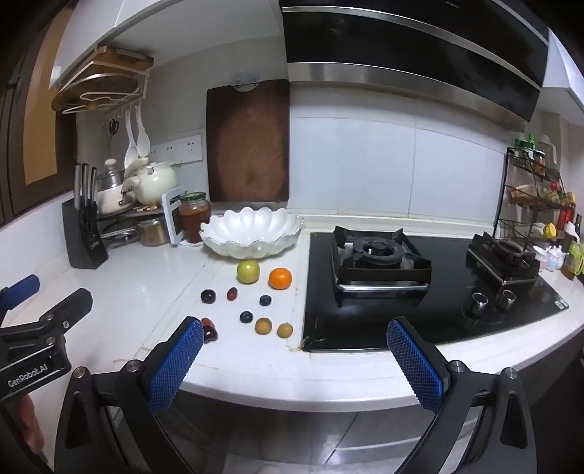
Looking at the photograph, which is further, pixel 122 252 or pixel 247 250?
pixel 122 252

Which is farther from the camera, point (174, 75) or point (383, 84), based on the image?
point (174, 75)

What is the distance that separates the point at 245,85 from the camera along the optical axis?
1.791 feet

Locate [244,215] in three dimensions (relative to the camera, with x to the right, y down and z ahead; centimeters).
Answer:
(-16.3, -11.4, 70.8)

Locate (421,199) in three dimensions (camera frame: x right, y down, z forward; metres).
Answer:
(0.429, -0.174, 0.668)

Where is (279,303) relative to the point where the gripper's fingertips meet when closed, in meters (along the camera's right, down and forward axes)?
(-0.031, 0.059, 0.273)

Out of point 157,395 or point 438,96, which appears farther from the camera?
point 438,96

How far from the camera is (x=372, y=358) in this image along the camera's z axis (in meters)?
0.28

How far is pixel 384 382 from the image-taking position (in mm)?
242

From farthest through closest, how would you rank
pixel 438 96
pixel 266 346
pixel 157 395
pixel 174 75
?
pixel 174 75 → pixel 438 96 → pixel 266 346 → pixel 157 395

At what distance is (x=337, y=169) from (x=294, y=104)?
24.6cm

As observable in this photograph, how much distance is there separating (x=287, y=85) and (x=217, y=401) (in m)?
0.76

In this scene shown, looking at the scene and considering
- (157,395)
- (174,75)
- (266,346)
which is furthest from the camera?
(174,75)

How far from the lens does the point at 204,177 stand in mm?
701

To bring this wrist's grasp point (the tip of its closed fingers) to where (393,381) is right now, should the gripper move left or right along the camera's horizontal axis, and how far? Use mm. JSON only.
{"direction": "right", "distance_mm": 129}

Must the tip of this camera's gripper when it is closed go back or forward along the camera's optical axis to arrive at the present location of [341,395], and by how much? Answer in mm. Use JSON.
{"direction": "forward", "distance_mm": 103}

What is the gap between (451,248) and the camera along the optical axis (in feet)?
1.90

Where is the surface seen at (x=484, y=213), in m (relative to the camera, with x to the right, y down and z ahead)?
(0.755, -0.147, 0.651)

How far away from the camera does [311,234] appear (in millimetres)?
680

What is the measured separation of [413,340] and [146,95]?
3.259ft

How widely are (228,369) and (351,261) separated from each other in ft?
0.95

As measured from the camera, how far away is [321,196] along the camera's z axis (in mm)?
704

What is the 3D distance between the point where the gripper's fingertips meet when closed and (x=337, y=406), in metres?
0.19

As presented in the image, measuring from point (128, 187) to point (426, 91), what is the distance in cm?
94.0

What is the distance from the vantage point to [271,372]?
26.8cm

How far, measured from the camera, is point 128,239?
69.3 cm

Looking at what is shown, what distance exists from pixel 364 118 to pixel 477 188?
502mm
